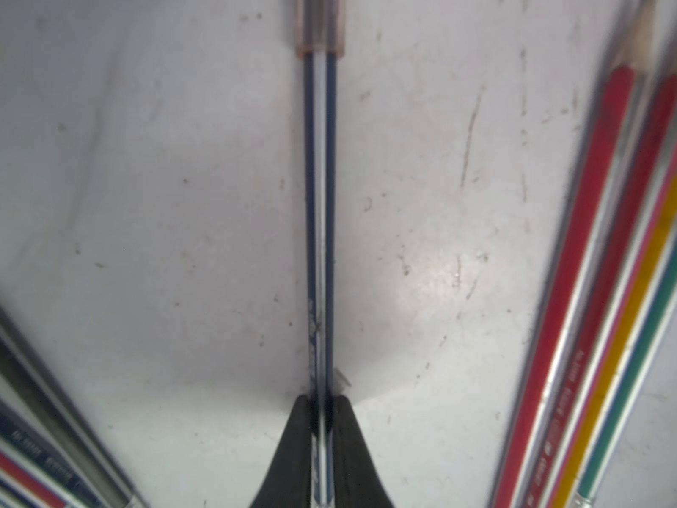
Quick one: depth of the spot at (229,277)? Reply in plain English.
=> I'd estimate 8.0 centimeters.
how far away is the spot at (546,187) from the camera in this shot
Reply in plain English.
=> The depth is 7.7 centimeters.
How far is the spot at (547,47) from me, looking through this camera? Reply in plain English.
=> Around 6.6 centimeters.
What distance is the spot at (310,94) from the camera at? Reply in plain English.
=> The spot at (310,94) sits about 6.5 centimeters away.
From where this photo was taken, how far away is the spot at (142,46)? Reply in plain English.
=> Looks like 6.0 centimeters.
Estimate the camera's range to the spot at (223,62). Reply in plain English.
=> About 6.2 centimeters.
